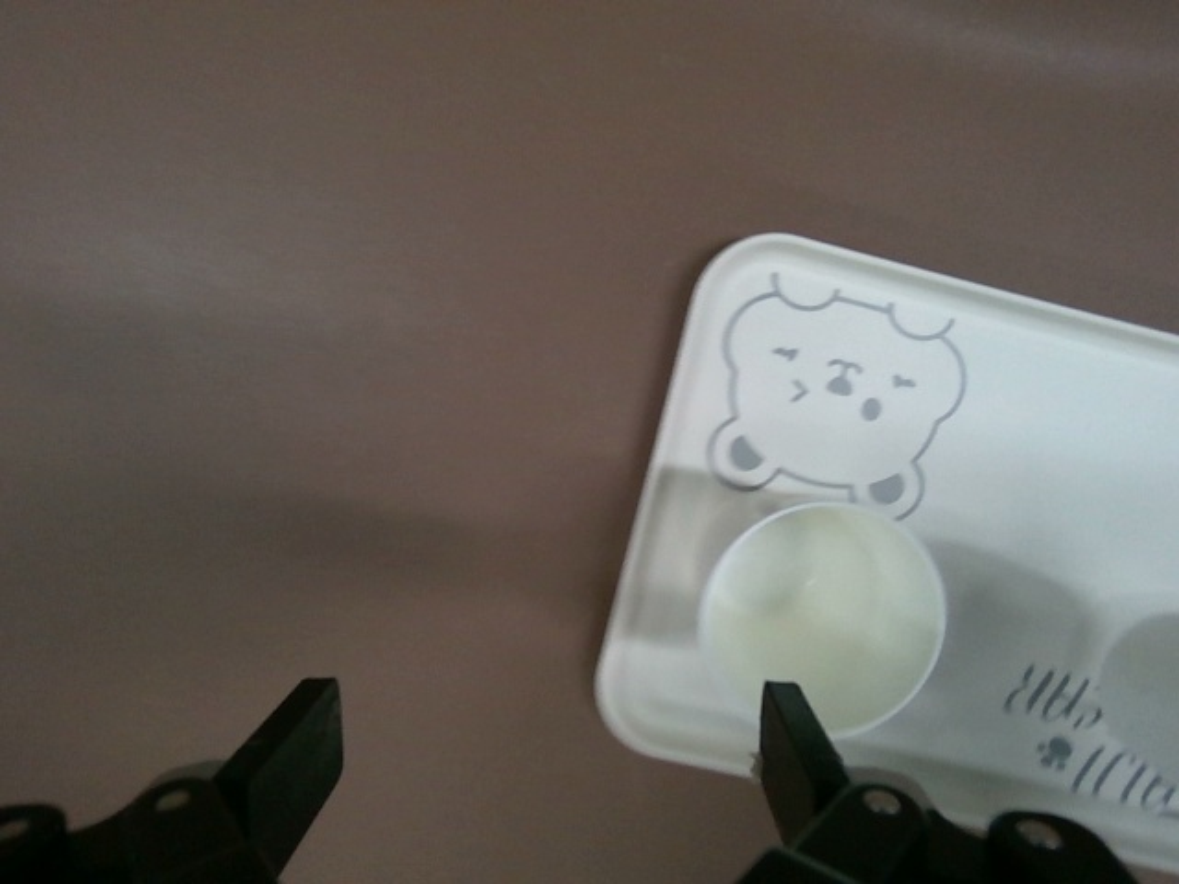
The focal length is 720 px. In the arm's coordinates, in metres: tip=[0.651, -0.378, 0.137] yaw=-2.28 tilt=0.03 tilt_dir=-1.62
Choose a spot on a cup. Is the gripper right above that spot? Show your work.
Cup: at (824, 599)
Going straight down, the gripper lands at: (565, 572)
Gap right in the picture ≈ 0.110 m
Gap up in the picture ≈ -0.013 m
Picture right, in the arm's axes = (cos(yaw), sin(yaw)) = (cos(-2.28), sin(-2.28)) = (-0.651, -0.759)
Picture up, in the arm's axes = (-sin(yaw), cos(yaw)) = (0.759, -0.651)
Move = gap right * picture right + gap up * picture up = 0.110 * (-0.651, -0.759) + (-0.013) * (0.759, -0.651) = (-0.081, -0.075) m
New position = tip + move = (0.651, -0.378) + (-0.081, -0.075) = (0.570, -0.453) m
Distance to move = sqrt((-0.081)^2 + (-0.075)^2) = 0.110 m
Lined up (within 0.02 m)? 0.110 >= 0.02, so no
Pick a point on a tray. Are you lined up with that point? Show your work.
Tray: at (1004, 422)
Going straight down, the gripper lands at: (565, 572)
Gap right in the picture ≈ 0.187 m
Gap up in the picture ≈ 0.060 m
Picture right, in the arm's axes = (cos(yaw), sin(yaw)) = (cos(-2.28), sin(-2.28)) = (-0.651, -0.759)
Picture up, in the arm's axes = (-sin(yaw), cos(yaw)) = (0.759, -0.651)
Move = gap right * picture right + gap up * picture up = 0.187 * (-0.651, -0.759) + 0.060 * (0.759, -0.651) = (-0.076, -0.181) m
New position = tip + move = (0.651, -0.378) + (-0.076, -0.181) = (0.575, -0.559) m
Distance to move = sqrt((-0.076)^2 + (-0.181)^2) = 0.196 m
Lined up (within 0.02 m)? 0.196 >= 0.02, so no
